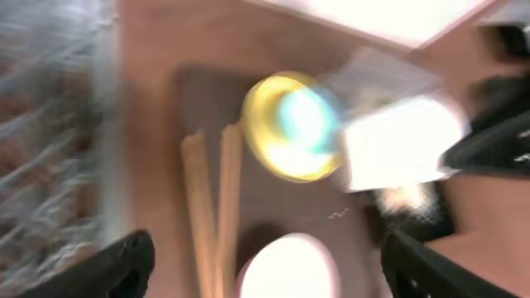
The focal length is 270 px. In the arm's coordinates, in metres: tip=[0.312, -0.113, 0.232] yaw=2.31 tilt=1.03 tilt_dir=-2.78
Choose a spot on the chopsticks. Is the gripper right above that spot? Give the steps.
Chopsticks: pixel (201, 200)
Where the gripper would land: (144, 268)
Offset right in the image ≈ 0.052 m
Offset up in the image ≈ 0.080 m
Image right, in the arm's axes = (cos(yaw), sin(yaw)) = (cos(2.31), sin(2.31)) = (-0.674, 0.739)
Image up, in the arm's axes = (-sin(yaw), cos(yaw)) = (-0.739, -0.674)
Move = offset right * image right + offset up * image up = 0.052 * (-0.674, 0.739) + 0.080 * (-0.739, -0.674) = (-0.094, -0.015) m
Goal = tip + move = (0.312, -0.113) + (-0.094, -0.015) = (0.218, -0.128) m
Length of the move = sqrt((-0.094)^2 + (-0.015)^2) = 0.095 m
Lined up (within 0.02 m)? 0.095 >= 0.02, so no
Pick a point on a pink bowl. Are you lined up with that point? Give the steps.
Pink bowl: pixel (285, 269)
Where the gripper would land: (144, 268)
Offset right in the image ≈ 0.168 m
Offset up in the image ≈ 0.004 m
Image right, in the arm's axes = (cos(yaw), sin(yaw)) = (cos(2.31), sin(2.31)) = (-0.674, 0.739)
Image up, in the arm's axes = (-sin(yaw), cos(yaw)) = (-0.739, -0.674)
Move = offset right * image right + offset up * image up = 0.168 * (-0.674, 0.739) + 0.004 * (-0.739, -0.674) = (-0.116, 0.121) m
Goal = tip + move = (0.312, -0.113) + (-0.116, 0.121) = (0.196, 0.008) m
Length of the move = sqrt((-0.116)^2 + 0.121^2) = 0.168 m
Lined up (within 0.02 m)? 0.168 >= 0.02, so no
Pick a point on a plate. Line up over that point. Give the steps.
Plate: pixel (290, 123)
Where the gripper would land: (144, 268)
Offset right in the image ≈ 0.164 m
Offset up in the image ≈ 0.211 m
Image right, in the arm's axes = (cos(yaw), sin(yaw)) = (cos(2.31), sin(2.31)) = (-0.674, 0.739)
Image up, in the arm's axes = (-sin(yaw), cos(yaw)) = (-0.739, -0.674)
Move = offset right * image right + offset up * image up = 0.164 * (-0.674, 0.739) + 0.211 * (-0.739, -0.674) = (-0.266, -0.021) m
Goal = tip + move = (0.312, -0.113) + (-0.266, -0.021) = (0.046, -0.134) m
Length of the move = sqrt((-0.266)^2 + (-0.021)^2) = 0.267 m
Lined up before the move (within 0.02 m)? 0.267 >= 0.02, so no
